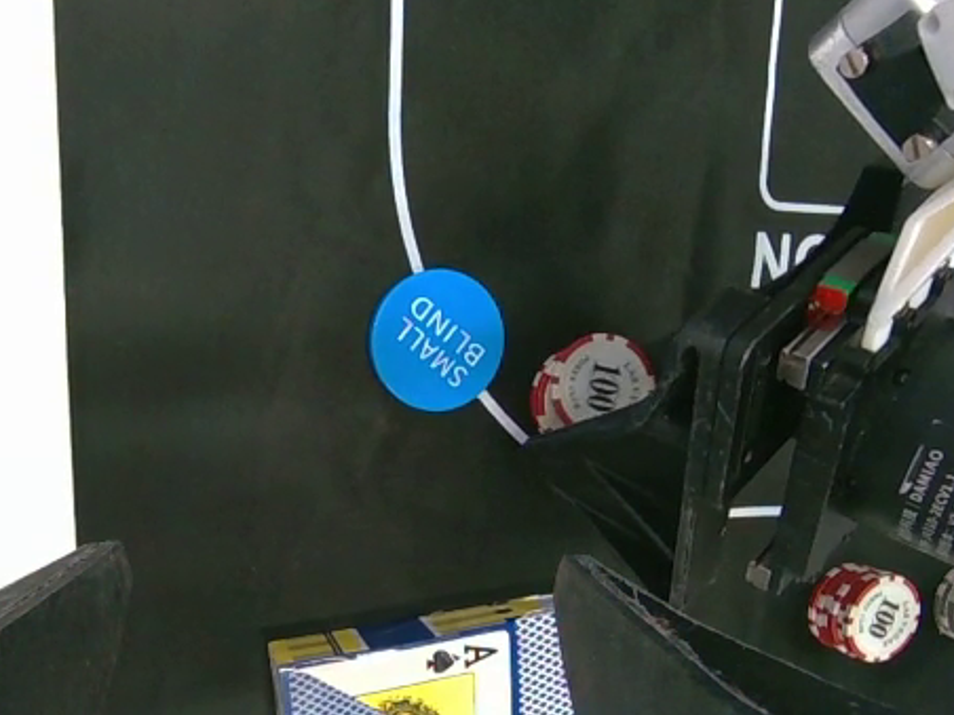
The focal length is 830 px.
Input: To line the red chip at (592, 382) up horizontally with the blue disc at (437, 340) in the image, which way should it not slide, left or right?
Output: right
Input: Of the red chip at (592, 382) and the blue disc at (437, 340), how many sit further right in the photo than the blue disc at (437, 340): one or none?
Output: one
